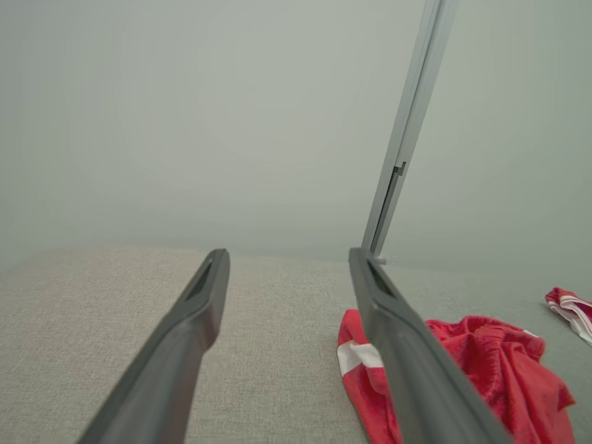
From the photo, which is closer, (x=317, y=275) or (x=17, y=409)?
(x=17, y=409)

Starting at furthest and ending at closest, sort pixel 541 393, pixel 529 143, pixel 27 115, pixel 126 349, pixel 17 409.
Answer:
pixel 529 143
pixel 27 115
pixel 126 349
pixel 17 409
pixel 541 393

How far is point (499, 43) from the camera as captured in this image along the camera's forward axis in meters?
0.646

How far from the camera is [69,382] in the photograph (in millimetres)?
240

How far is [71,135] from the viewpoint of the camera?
0.642 meters

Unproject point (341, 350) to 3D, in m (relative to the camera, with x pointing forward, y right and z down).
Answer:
(0.290, 0.045, 0.126)

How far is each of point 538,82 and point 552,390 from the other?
756 millimetres

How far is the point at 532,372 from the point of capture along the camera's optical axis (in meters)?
0.203

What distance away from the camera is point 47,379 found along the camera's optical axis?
0.785 feet

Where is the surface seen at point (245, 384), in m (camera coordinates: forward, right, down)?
(0.257, -0.044, 0.142)

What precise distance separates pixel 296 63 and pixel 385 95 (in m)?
0.204

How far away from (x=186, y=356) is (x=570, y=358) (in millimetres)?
468

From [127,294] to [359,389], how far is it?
279 mm

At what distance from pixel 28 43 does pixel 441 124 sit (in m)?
0.875

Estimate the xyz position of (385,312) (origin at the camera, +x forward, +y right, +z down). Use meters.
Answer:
(0.076, 0.023, 0.023)

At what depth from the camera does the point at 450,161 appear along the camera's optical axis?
745 mm

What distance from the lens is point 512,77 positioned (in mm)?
675

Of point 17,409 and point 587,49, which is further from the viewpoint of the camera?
point 587,49

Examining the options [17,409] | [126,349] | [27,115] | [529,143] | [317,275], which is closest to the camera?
[17,409]

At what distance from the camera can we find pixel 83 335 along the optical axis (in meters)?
0.286

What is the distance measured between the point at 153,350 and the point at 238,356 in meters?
0.243

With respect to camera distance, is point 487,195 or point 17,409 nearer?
point 17,409

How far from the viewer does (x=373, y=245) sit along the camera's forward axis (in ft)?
2.700
